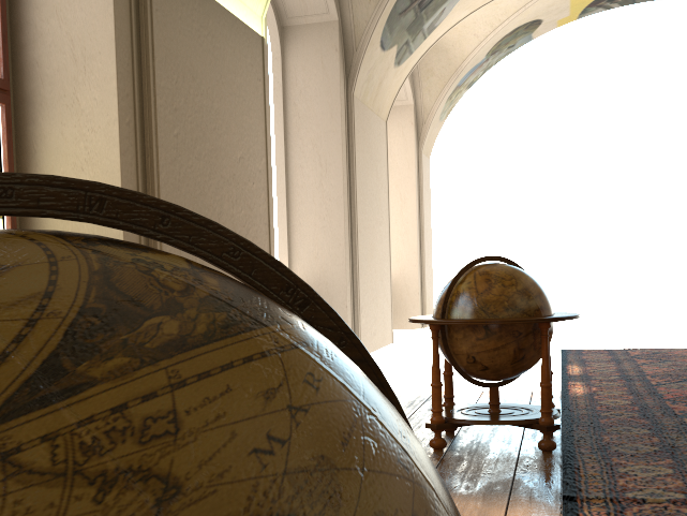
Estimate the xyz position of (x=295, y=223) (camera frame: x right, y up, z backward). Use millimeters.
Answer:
(-766, 536, -15033)

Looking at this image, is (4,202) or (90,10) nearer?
(4,202)

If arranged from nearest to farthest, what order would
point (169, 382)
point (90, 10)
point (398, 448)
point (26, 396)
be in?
1. point (26, 396)
2. point (169, 382)
3. point (398, 448)
4. point (90, 10)

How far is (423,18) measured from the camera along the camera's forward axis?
17.0 metres

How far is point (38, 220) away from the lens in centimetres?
733

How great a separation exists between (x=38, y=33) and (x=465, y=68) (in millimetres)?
16036

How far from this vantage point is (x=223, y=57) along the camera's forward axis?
933 centimetres

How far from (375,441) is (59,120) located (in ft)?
23.0

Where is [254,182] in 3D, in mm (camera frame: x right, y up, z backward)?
(-949, 795, -10136)

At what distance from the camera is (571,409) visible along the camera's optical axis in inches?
349

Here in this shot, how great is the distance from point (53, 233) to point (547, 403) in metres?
6.41

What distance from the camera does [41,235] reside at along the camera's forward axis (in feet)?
2.66

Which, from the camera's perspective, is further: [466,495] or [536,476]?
[536,476]

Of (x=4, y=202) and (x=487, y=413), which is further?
(x=487, y=413)

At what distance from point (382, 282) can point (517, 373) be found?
10159 millimetres

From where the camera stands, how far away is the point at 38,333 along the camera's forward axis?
643mm

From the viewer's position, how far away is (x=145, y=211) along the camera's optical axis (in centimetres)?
95

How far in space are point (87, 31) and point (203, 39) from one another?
5.60ft

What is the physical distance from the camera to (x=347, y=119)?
1529 cm

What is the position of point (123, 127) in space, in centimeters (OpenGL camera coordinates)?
(-168, 100, -726)

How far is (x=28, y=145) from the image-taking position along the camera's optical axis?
24.1 feet

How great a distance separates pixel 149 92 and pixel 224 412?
23.7 feet

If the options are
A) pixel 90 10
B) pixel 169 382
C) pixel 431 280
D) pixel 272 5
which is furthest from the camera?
pixel 431 280
